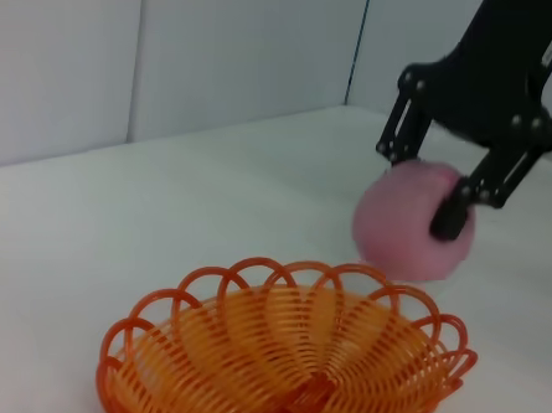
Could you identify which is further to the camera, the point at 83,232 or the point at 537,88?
the point at 83,232

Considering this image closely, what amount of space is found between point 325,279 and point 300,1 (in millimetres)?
462

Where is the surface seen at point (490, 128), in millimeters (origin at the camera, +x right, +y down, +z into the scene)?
(106, -39, 381)

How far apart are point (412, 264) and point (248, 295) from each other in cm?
10.3

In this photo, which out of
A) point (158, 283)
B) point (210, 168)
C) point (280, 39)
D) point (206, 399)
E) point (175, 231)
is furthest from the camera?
point (280, 39)

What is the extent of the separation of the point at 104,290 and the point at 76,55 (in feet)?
0.77

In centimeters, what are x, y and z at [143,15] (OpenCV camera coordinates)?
(-10.6, -15.2, 59.9)

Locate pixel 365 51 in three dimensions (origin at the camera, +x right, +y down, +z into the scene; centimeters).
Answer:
(10.6, -18.5, 90.9)

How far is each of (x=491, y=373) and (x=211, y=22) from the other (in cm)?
41.0

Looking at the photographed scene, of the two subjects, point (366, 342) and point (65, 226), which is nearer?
point (366, 342)

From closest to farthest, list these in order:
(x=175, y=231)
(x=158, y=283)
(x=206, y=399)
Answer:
(x=206, y=399) → (x=158, y=283) → (x=175, y=231)

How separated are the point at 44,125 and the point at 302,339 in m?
0.30

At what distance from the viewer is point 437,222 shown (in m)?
0.40

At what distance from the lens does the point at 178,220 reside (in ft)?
1.65

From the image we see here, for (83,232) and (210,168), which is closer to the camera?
(83,232)

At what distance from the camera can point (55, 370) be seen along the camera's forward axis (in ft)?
1.06

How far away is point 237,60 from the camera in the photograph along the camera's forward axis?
72.0cm

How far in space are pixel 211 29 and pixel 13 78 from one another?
21.0 cm

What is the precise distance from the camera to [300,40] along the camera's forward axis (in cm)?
79.8

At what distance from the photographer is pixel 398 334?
1.190 ft

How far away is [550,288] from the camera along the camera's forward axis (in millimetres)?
505

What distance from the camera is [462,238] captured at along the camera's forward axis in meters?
0.41

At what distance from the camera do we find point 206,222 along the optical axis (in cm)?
50.6
